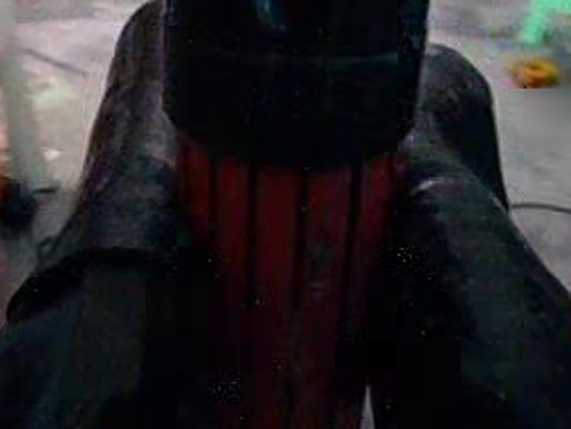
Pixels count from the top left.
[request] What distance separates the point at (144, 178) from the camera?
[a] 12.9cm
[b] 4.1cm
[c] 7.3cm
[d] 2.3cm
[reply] [c] 7.3cm
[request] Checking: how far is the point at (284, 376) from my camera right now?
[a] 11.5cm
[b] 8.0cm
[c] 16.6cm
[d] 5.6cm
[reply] [b] 8.0cm
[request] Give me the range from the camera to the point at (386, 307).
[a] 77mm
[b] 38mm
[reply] [a] 77mm
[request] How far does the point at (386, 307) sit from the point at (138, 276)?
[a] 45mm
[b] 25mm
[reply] [b] 25mm
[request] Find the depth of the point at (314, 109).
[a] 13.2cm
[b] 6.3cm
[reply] [b] 6.3cm
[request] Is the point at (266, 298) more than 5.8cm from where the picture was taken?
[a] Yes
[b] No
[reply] [a] Yes
